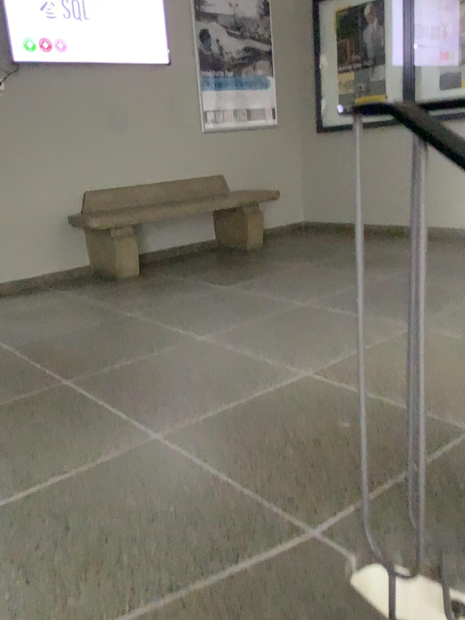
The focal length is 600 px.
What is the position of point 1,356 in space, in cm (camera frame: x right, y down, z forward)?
(-109, 22, 280)

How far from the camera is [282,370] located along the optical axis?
2385mm

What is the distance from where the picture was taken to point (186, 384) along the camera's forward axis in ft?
7.63

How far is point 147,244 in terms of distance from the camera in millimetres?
4848

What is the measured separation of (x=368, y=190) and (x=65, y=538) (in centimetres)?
421

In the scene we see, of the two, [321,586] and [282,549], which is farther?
[282,549]

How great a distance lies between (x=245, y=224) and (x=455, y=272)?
176 centimetres

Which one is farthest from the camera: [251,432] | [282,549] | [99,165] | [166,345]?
[99,165]

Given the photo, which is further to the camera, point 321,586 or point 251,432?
point 251,432

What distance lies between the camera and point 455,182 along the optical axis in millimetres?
4530

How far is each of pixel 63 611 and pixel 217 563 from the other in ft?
1.09

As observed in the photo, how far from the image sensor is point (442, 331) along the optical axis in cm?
269

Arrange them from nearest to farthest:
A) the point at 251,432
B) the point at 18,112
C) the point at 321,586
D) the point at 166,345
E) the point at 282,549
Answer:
the point at 321,586
the point at 282,549
the point at 251,432
the point at 166,345
the point at 18,112

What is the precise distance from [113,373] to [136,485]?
93 cm

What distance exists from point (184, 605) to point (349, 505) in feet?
1.61

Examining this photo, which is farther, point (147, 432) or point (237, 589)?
point (147, 432)

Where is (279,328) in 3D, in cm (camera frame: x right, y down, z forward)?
(23, 9, 290)

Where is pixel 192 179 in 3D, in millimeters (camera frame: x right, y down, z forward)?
(-334, -1080, 4938)

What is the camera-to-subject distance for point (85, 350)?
2.80m

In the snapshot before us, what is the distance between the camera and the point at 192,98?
4.90m

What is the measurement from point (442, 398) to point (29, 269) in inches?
122

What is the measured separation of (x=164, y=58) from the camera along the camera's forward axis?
4613 mm

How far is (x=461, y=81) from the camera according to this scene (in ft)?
14.3
